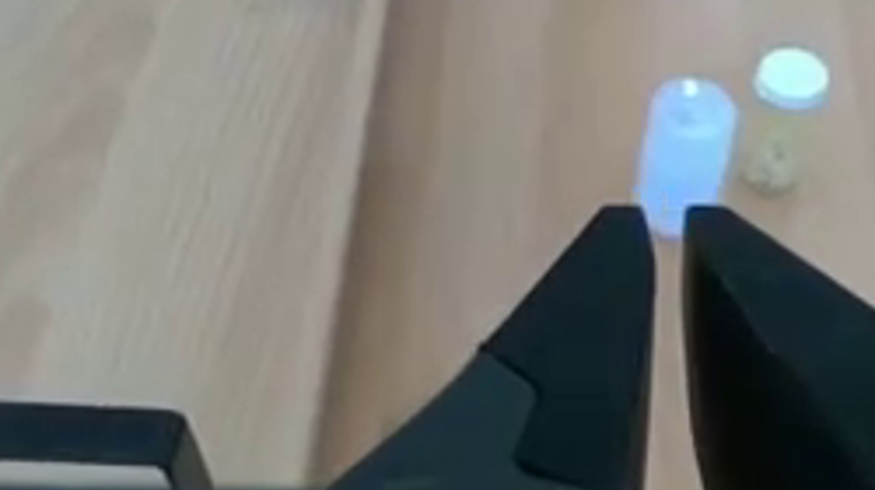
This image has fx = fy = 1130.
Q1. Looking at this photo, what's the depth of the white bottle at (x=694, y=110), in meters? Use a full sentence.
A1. The white bottle at (x=694, y=110) appears at a camera distance of 0.419 meters.

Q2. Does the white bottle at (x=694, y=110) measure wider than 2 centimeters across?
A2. Yes.

